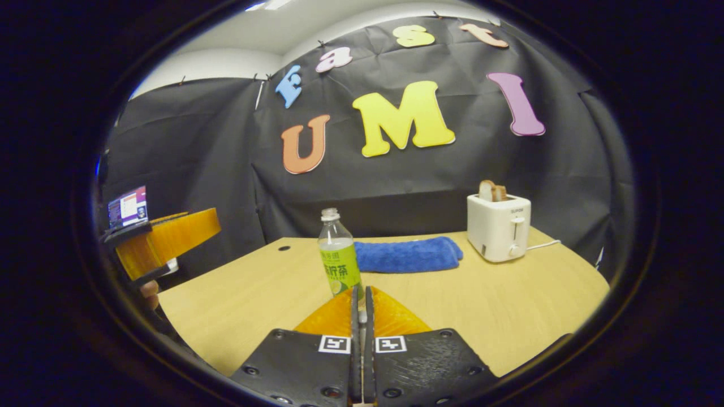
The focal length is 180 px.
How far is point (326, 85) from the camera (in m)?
0.732
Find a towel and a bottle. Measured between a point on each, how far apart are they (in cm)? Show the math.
Towel: pixel (431, 255), depth: about 44.4 cm
Bottle: pixel (335, 236), depth: about 27.5 cm
Gap across the image: about 24.0 cm
Depth gap = 44.4 - 27.5 = 16.9 cm
Straight-line distance = sqrt(gap across the image^2 + depth gap^2) = sqrt(24.0^2 + 16.9^2) = 29.4 cm
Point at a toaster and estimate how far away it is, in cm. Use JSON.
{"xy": [499, 219], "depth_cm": 31.7}
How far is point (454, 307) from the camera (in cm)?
24.6
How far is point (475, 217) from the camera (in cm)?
43.7
